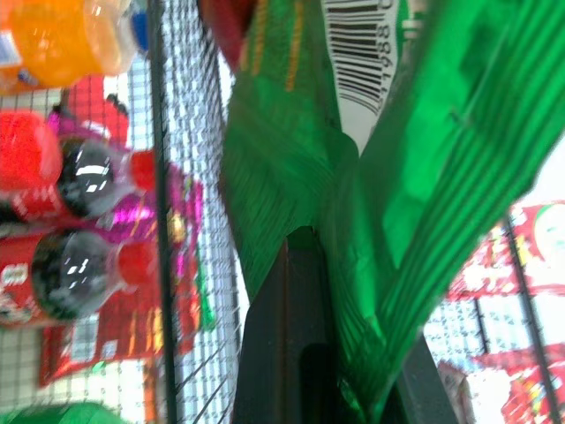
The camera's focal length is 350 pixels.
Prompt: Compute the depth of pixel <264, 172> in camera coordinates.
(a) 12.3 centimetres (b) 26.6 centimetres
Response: a

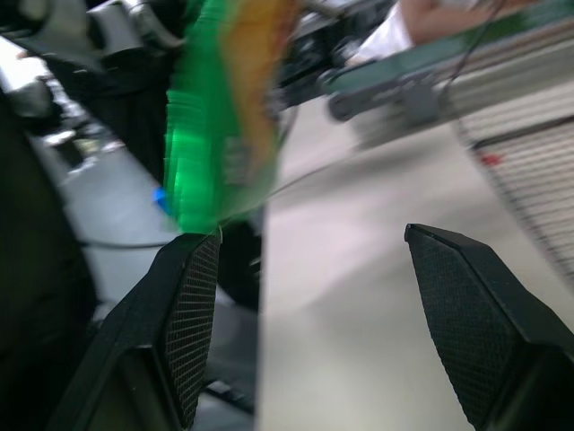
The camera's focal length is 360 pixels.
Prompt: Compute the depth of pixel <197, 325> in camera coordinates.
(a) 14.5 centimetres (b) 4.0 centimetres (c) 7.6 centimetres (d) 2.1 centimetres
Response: c

